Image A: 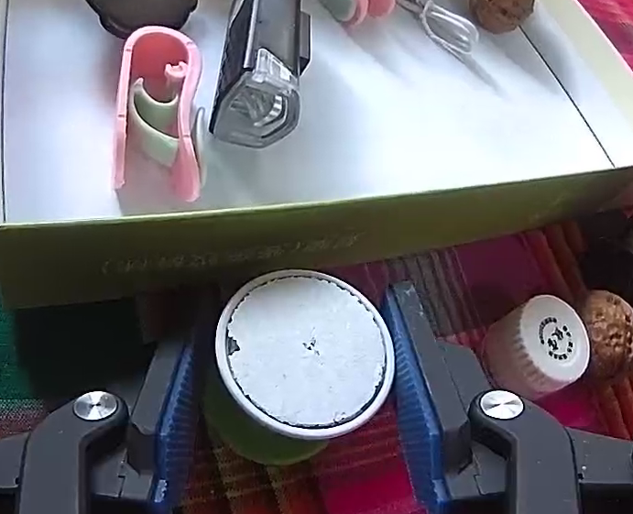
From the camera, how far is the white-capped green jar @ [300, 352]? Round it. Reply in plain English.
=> The white-capped green jar @ [300, 352] sits about 10 cm away.
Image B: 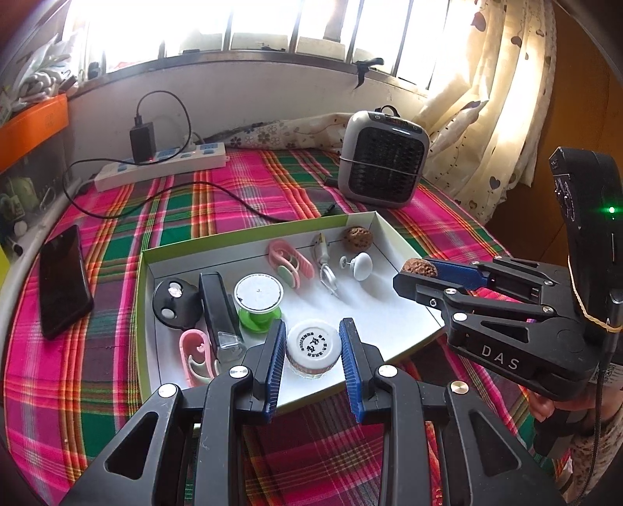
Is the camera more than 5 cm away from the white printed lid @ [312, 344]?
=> Yes
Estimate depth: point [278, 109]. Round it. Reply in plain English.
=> 44 cm or so.
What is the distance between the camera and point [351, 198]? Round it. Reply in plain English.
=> Estimated at 33 cm.
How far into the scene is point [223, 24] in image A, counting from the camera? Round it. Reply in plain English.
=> Roughly 18 cm from the viewpoint.
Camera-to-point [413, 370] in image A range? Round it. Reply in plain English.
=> Around 10 cm.
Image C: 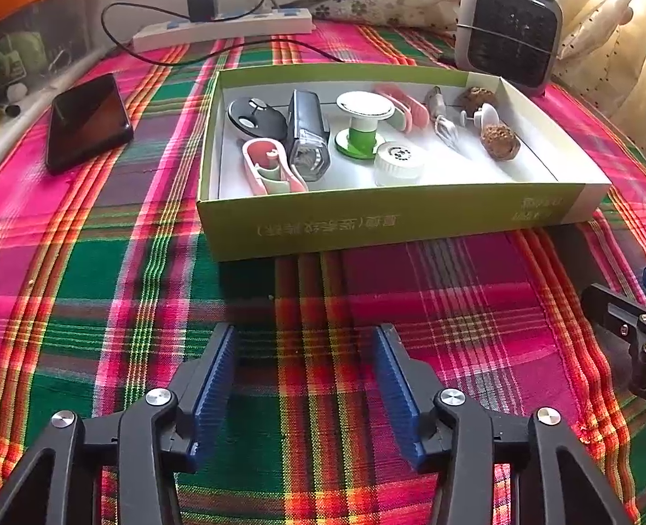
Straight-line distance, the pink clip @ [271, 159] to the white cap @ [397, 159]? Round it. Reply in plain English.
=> Close to 7 cm.
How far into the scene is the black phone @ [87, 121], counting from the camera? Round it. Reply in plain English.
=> Approximately 21 cm.
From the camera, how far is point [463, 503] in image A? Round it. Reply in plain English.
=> The depth is 7 cm.
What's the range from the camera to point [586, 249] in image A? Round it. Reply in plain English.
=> Close to 20 cm.
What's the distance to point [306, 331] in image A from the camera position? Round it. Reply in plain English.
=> Depth: 11 cm.
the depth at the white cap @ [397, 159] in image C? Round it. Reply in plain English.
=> I'd say 17 cm.
